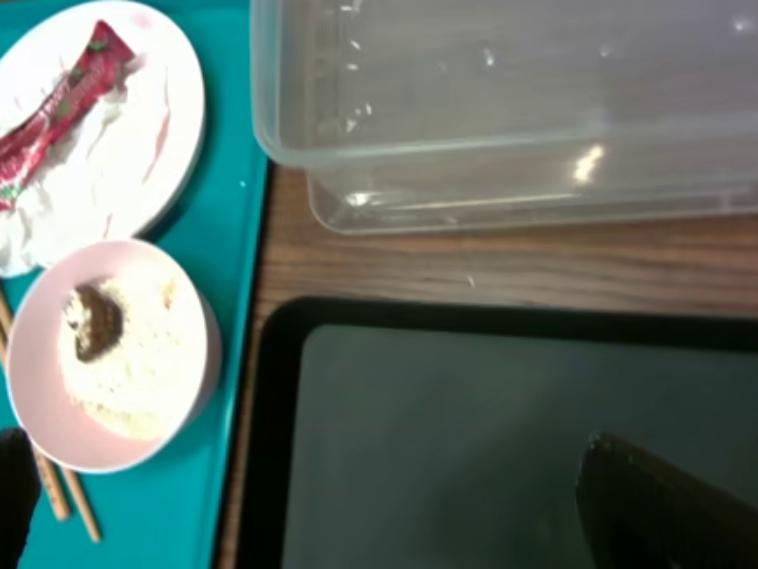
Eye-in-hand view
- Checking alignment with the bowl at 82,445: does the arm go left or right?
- left
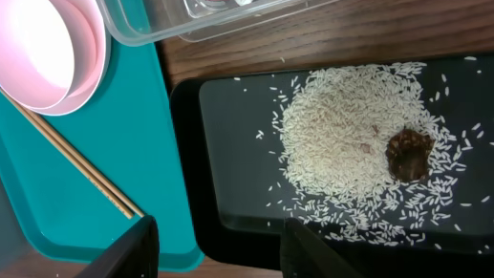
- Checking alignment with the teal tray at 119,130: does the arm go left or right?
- left
